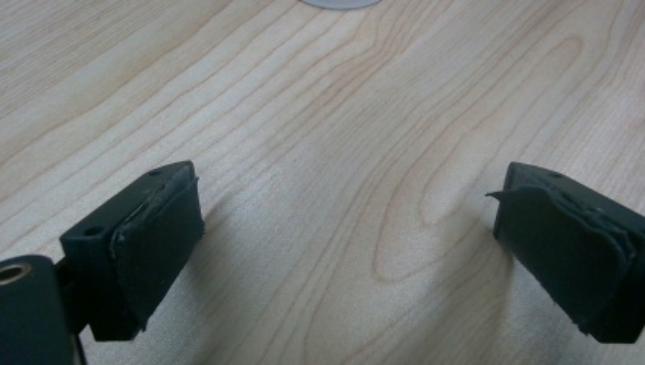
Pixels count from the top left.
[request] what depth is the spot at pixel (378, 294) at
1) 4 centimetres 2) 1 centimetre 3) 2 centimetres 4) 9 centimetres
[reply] 4
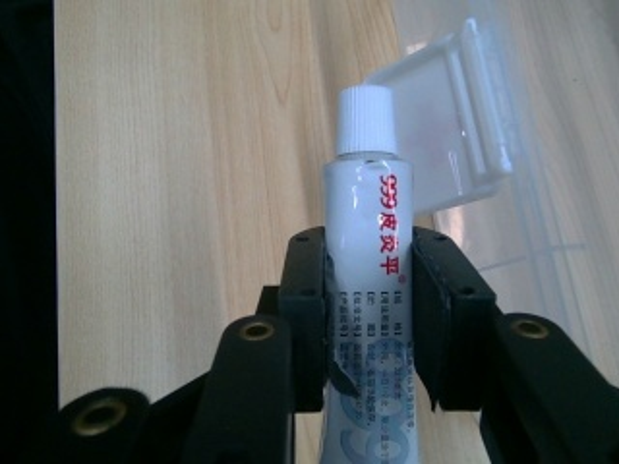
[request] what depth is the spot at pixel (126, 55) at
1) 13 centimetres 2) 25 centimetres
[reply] 2
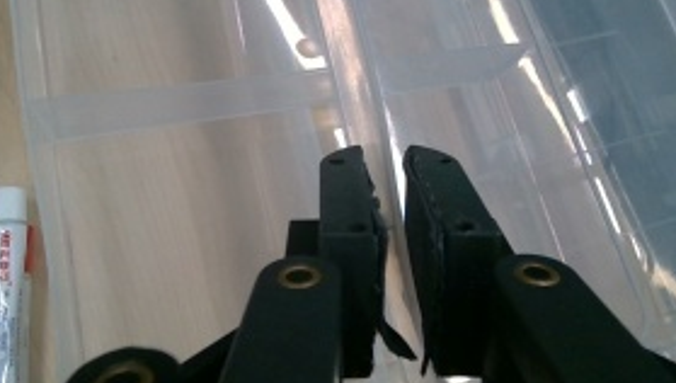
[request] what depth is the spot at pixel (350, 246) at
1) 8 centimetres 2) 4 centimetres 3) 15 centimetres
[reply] 1
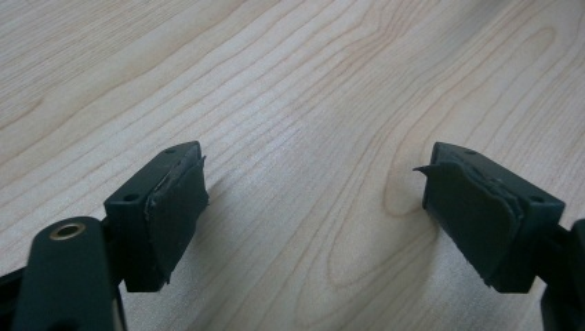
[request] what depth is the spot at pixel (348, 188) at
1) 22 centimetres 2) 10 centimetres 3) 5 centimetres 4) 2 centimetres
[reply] 2
